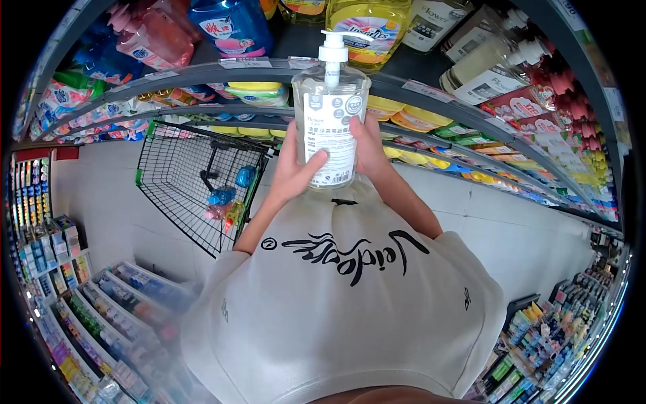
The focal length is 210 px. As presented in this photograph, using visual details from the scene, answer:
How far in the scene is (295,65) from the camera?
30.2cm

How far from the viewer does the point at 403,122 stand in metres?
0.571

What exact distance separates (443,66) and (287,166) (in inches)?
15.28

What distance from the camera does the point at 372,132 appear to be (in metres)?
0.282

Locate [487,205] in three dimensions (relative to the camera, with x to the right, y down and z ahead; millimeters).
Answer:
(1546, 26, 1490)

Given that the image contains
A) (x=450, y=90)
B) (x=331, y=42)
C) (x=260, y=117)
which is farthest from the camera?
(x=260, y=117)

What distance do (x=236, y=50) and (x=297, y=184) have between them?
25.6cm

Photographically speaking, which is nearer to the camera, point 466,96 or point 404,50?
point 466,96

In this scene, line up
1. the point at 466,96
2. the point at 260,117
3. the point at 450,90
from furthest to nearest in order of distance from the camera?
the point at 260,117 > the point at 450,90 > the point at 466,96

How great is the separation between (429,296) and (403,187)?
8.23 inches

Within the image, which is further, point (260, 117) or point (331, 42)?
point (260, 117)

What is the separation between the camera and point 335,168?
1.001 ft

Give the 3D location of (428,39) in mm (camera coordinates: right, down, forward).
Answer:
(189, -290, 247)

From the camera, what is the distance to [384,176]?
0.327 metres

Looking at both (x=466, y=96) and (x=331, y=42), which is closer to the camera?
(x=331, y=42)

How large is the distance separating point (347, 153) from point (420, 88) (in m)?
0.195

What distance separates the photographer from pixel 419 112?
0.473 meters

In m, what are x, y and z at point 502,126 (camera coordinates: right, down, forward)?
(0.400, -0.170, 0.306)

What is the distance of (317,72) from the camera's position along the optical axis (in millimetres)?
223

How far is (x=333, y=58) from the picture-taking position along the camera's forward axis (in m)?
0.202

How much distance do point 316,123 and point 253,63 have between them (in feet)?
0.655

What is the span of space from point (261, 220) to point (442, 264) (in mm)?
293

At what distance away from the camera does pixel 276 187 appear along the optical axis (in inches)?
12.56
